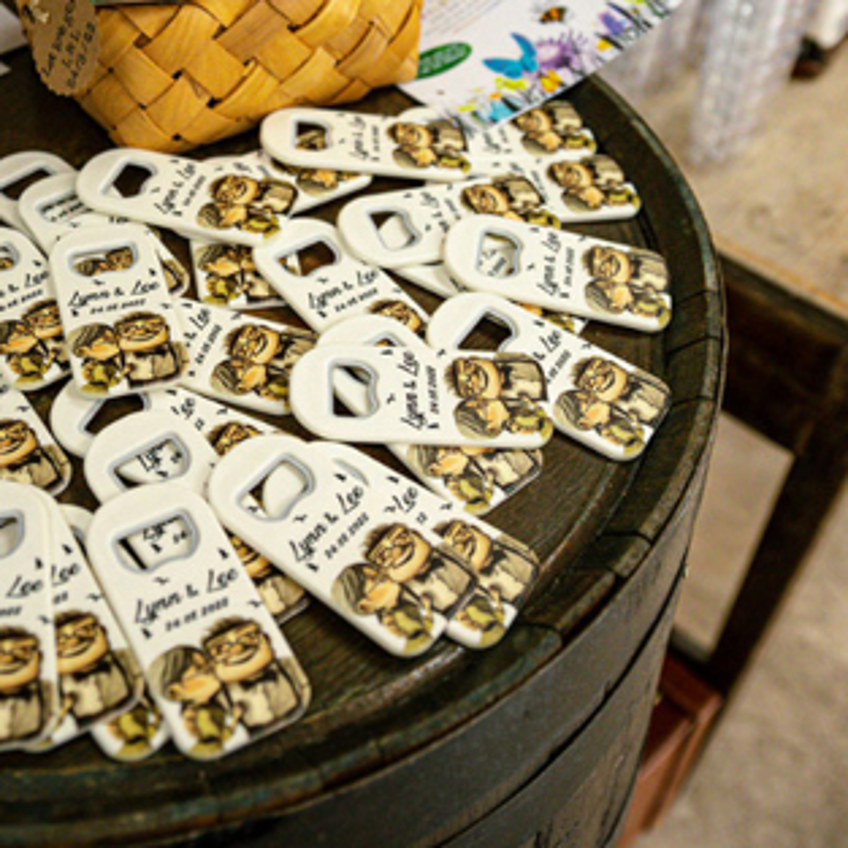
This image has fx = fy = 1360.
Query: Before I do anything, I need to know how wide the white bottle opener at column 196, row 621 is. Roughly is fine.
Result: My estimate is 5 centimeters.
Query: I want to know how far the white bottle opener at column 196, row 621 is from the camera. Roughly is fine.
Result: 52 centimeters, roughly.
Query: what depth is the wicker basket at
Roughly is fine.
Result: Roughly 68 centimeters.
